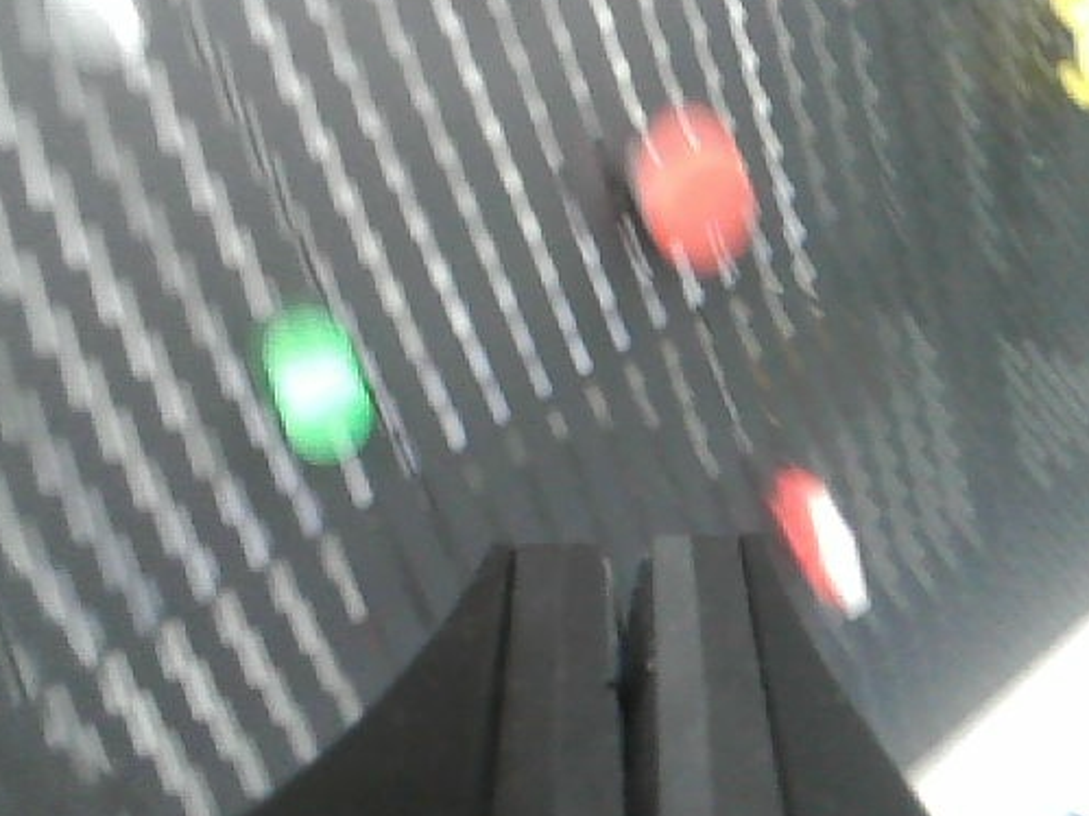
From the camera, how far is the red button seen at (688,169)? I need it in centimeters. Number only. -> 32.7
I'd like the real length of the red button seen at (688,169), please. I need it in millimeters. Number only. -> 60
